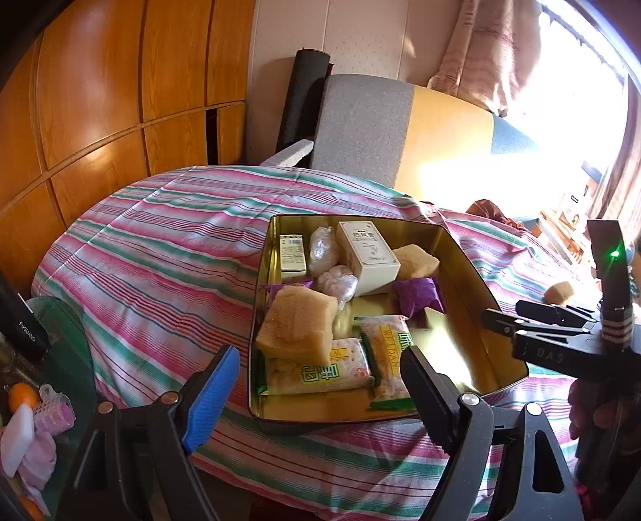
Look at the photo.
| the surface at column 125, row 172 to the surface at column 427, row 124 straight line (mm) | 1149 |
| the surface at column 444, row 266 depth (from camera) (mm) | 360 |
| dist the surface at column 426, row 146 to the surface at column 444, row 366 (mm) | 933 |
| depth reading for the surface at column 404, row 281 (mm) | 294 |
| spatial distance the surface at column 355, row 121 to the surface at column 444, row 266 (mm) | 817 |
